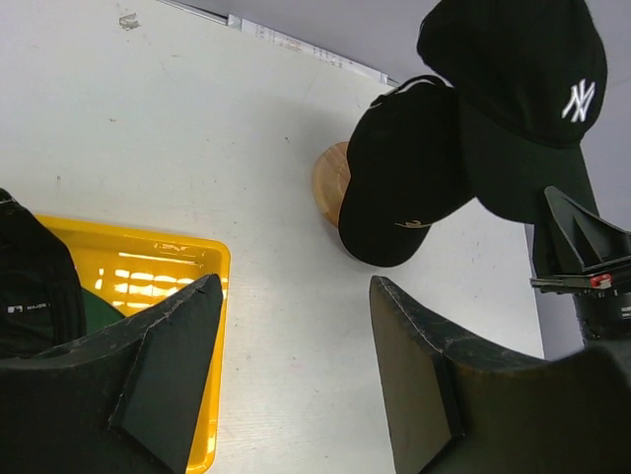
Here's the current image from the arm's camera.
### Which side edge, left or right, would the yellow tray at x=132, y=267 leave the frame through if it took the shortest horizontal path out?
left

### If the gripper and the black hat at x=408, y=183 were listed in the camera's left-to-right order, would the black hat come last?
yes

